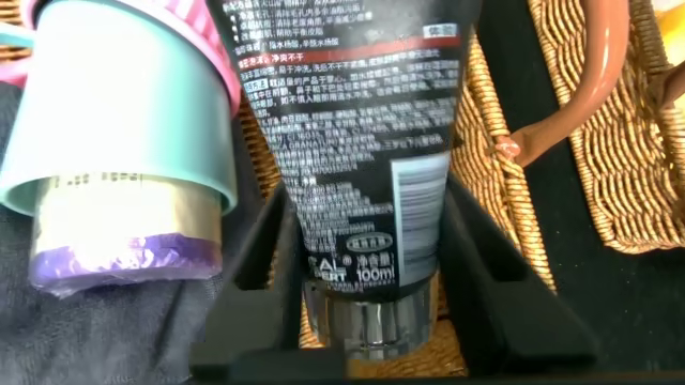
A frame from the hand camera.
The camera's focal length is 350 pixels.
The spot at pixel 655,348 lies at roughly 23.4 cm from the camera.
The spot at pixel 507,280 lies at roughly 8.0 cm from the camera.
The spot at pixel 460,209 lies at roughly 10.0 cm from the camera.
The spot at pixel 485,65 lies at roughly 16.8 cm from the camera.
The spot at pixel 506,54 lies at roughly 24.4 cm from the camera.
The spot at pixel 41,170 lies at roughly 10.4 cm from the camera.
